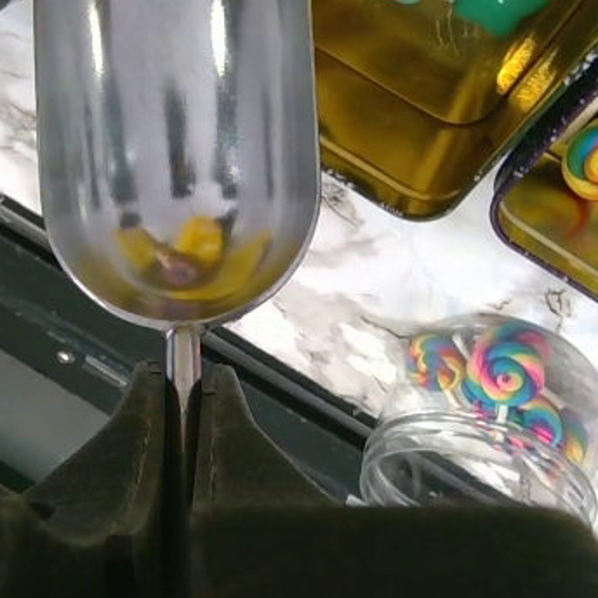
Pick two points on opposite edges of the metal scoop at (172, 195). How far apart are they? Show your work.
Actual span: about 5.0 cm
Endpoints: (43, 201), (319, 190)
Apparent span = sqrt((319 - 43)^2 + (201 - 190)^2) = 276 px
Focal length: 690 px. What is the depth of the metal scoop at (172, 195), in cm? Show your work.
Depth = focal length * actual span / apparent span = 690 * 5.0 / 276 = 12.5 cm
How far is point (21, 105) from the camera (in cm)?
30.6
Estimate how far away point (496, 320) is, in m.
0.265
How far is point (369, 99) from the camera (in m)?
0.209
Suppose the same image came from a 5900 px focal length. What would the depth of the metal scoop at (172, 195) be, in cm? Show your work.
Depth = focal length * actual span / apparent span = 5900 * 5.0 / 276 = 106.9 cm
